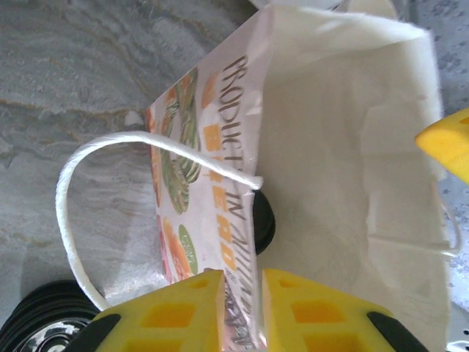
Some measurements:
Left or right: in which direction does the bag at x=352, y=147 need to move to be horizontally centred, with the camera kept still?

left

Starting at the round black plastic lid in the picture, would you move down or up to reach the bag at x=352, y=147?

up

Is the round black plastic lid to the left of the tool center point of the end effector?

no

